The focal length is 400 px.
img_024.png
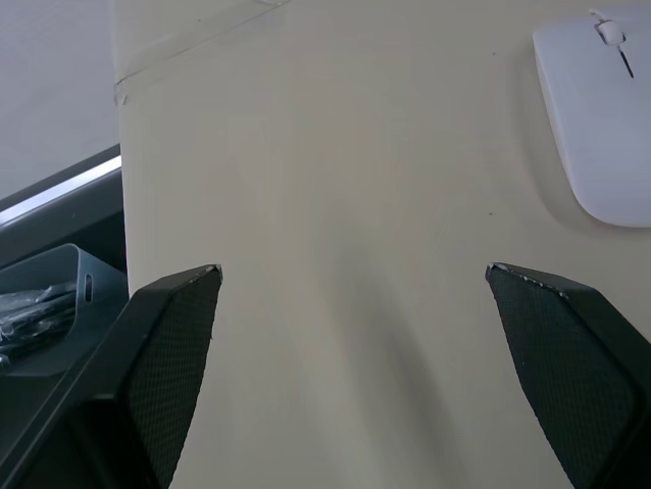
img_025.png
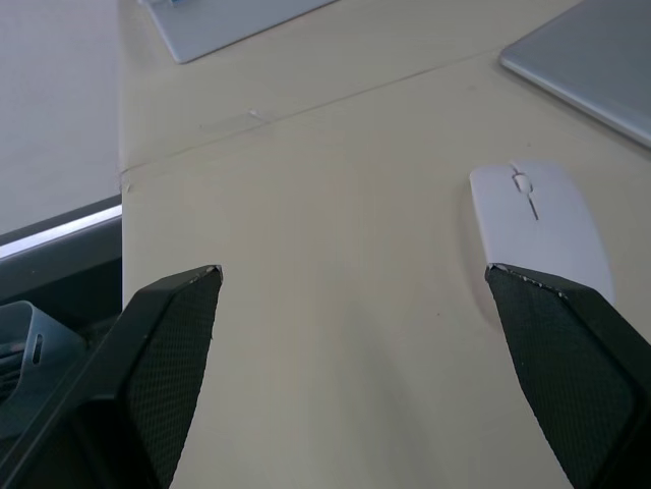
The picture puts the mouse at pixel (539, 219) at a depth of 22.7 centimetres.
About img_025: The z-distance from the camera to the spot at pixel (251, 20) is 43.9 centimetres.
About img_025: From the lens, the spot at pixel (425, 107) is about 33.7 centimetres away.
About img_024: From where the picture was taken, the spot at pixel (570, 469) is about 7.0 centimetres away.
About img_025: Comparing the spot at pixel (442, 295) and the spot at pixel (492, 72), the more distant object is the spot at pixel (492, 72).
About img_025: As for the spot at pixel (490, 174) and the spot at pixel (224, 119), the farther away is the spot at pixel (224, 119).
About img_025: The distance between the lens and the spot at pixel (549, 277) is 8.2 centimetres.
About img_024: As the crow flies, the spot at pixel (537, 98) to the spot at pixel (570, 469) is 18.0 centimetres.
